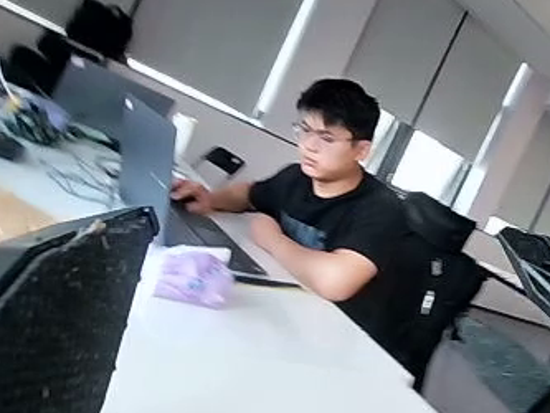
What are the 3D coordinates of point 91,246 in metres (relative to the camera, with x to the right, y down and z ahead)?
(-0.028, 0.006, 0.084)

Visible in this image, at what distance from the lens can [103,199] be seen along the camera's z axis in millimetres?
1115

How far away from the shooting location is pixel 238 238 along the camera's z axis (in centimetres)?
128.4

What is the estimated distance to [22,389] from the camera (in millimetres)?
69

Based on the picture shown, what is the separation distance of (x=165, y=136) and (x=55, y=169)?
0.37 metres

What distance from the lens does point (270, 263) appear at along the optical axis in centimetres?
117.8

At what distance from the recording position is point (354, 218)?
1243mm

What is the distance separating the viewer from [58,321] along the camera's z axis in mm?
76

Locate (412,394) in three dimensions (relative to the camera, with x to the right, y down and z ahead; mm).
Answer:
(228, 310, 820)

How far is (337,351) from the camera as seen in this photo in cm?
87.1

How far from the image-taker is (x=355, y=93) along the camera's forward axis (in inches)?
48.35

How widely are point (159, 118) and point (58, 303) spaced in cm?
93.9

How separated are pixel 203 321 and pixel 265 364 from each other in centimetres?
11.6

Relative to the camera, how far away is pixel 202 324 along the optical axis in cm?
76.4

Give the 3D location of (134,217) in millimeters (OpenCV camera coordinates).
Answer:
(-26, 2, 100)
